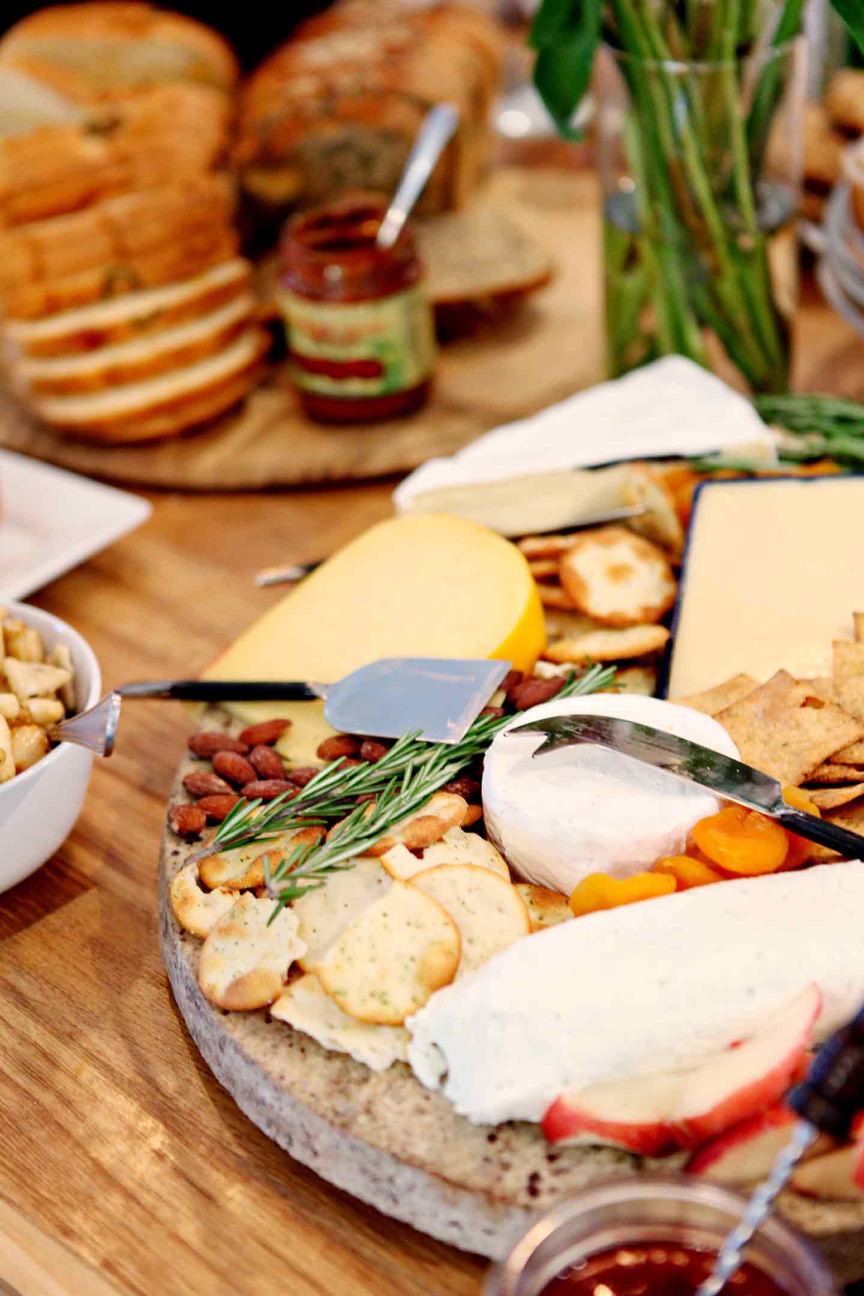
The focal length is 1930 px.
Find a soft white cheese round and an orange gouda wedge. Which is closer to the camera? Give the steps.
Soft white cheese round: pixel (592, 795), depth ≈ 67.3 cm
Orange gouda wedge: pixel (394, 609), depth ≈ 78.9 cm
Compare the depths: 67.3 < 78.9
Answer: soft white cheese round
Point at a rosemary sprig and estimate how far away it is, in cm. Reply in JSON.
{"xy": [372, 779], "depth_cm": 71.3}
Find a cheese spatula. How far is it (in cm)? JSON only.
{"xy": [345, 700], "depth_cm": 74.8}
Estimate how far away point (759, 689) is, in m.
0.725
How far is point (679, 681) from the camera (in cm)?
76.1
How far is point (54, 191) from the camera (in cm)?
103.0
